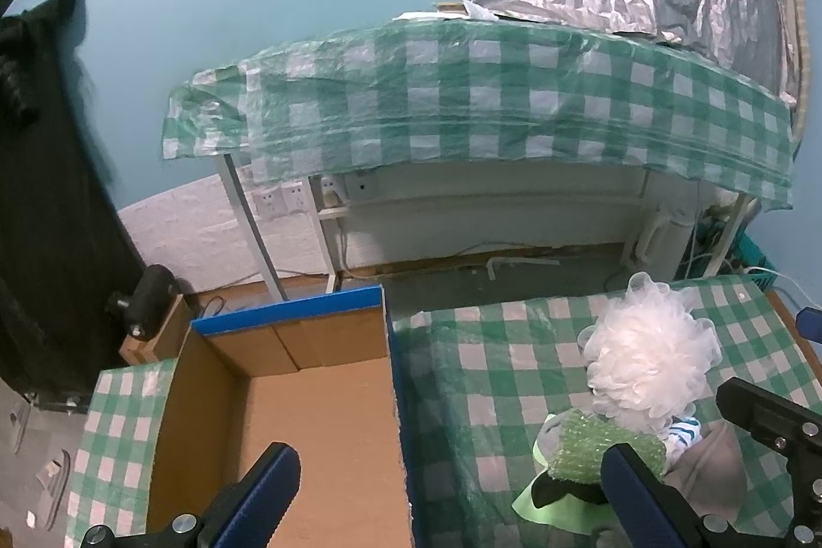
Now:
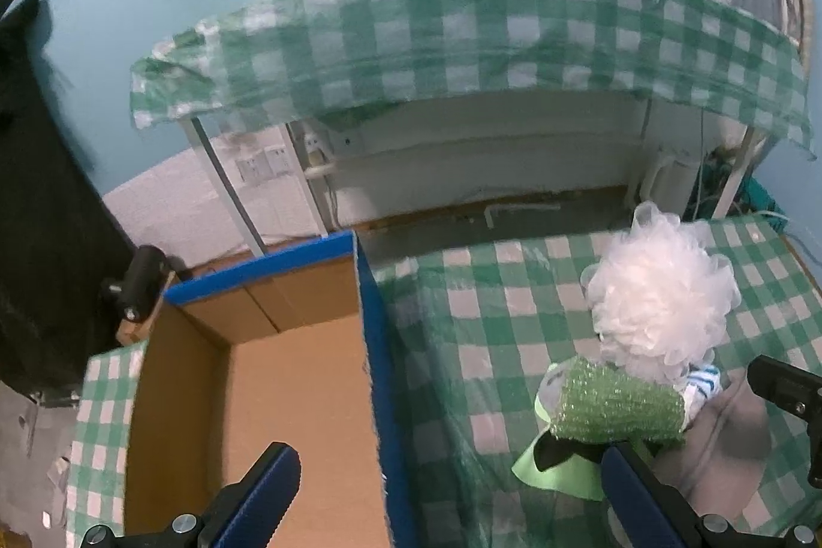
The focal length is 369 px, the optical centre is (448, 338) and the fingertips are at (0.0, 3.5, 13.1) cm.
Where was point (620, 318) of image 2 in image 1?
[612, 375]
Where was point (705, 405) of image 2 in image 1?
[685, 452]
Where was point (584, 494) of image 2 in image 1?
[575, 529]
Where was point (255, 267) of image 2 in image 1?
[283, 309]
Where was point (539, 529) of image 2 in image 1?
out of view
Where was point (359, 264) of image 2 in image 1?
[386, 317]
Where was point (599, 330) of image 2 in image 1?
[592, 386]
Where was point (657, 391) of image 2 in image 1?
[642, 440]
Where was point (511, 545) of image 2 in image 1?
out of view
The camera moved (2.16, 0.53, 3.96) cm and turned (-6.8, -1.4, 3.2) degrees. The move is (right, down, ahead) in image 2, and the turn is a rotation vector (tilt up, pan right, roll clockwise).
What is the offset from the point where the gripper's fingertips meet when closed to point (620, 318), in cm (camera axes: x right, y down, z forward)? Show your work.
Match in image 1: (612, 375)
Lens distortion: small
With the camera's turn undone = (612, 375) rotated by (6.8, 1.4, -3.2) degrees = (623, 322)
Parallax in y = 322 - 318 = 4 px, too small to triangulate
Estimated depth ≈ 29.4 cm
Right of the camera ≈ 14.9 cm
Down from the camera ≈ -1.7 cm
Offset = (right, down, depth) - fingertips = (14.9, -1.7, 29.4) - (0.0, 3.5, 13.1) = (14.9, -5.2, 16.3) cm
Between the fingers? no
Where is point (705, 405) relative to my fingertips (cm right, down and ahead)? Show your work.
Match in image 1: (685, 452)
Lens distortion: too large to triangulate
Estimated depth ≈ 25.9 cm
Right of the camera ≈ 22.2 cm
Down from the camera ≈ 5.8 cm
Offset = (right, down, depth) - fingertips = (22.2, 5.8, 25.9) - (0.0, 3.5, 13.1) = (22.2, 2.3, 12.8) cm
Between the fingers? no
